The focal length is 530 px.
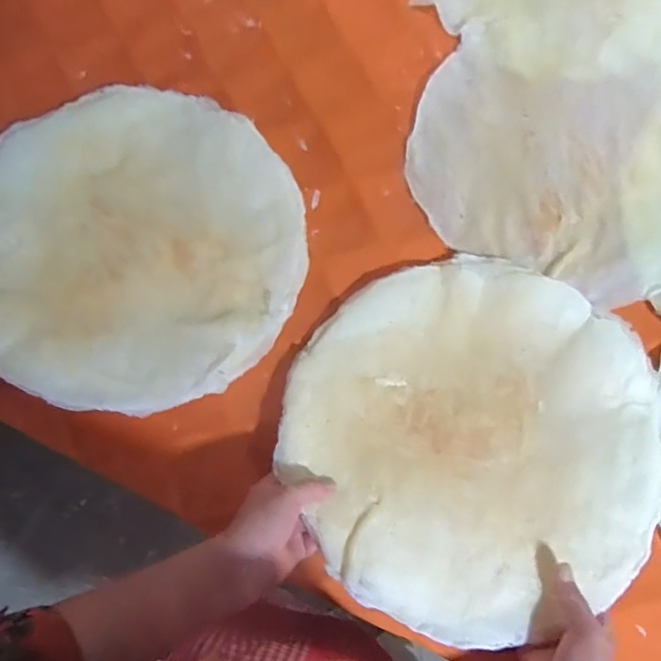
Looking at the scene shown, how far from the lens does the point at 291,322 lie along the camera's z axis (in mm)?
590

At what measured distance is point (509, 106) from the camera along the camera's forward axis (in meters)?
0.681

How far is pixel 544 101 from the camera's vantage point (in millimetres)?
680

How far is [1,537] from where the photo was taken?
1215 mm

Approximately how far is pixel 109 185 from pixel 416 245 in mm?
355

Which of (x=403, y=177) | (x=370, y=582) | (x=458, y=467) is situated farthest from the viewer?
(x=403, y=177)

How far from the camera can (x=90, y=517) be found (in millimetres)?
1217

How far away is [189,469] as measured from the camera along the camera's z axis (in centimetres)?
53.8

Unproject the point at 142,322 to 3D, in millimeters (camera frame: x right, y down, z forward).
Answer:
(-203, -8, 565)

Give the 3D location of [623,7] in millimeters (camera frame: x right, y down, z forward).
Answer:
(342, -376, 714)

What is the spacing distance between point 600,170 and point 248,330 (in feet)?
1.443

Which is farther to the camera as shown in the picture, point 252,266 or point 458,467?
point 252,266

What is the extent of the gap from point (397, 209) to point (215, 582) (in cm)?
44.9

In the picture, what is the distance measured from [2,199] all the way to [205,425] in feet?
1.132

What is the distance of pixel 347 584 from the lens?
1.494 feet

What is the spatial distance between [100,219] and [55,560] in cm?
101.0

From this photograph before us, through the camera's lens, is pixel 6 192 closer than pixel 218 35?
Yes

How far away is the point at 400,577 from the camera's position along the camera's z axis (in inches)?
18.63

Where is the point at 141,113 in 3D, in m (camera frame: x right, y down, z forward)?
(-0.222, -0.248, 0.640)

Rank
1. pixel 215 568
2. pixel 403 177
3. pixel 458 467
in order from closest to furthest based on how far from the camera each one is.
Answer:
pixel 215 568 < pixel 458 467 < pixel 403 177

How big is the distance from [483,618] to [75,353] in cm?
47.8

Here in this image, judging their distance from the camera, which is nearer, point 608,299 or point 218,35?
point 608,299

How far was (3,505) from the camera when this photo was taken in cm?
121.6
